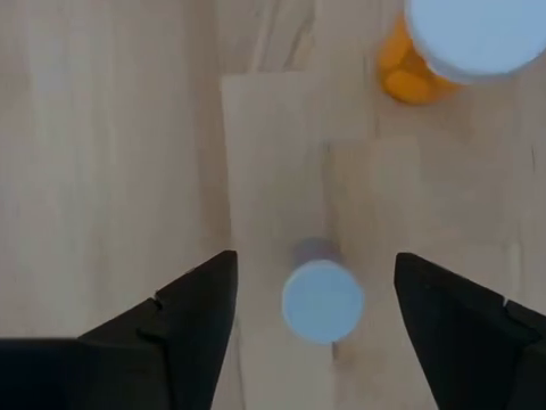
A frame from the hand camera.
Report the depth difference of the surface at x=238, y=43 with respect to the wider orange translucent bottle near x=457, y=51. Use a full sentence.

From the viewpoint, the surface at x=238, y=43 is farther than the wider orange translucent bottle near x=457, y=51 by approximately 7.0 centimeters.

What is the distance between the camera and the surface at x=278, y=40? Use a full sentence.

From the lens, the surface at x=278, y=40 is about 17.3 centimeters away.

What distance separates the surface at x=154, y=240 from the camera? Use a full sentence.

The camera sees the surface at x=154, y=240 at a depth of 18.2 centimeters.

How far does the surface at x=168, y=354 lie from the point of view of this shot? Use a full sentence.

From the lens, the surface at x=168, y=354 is about 6.2 centimeters away.

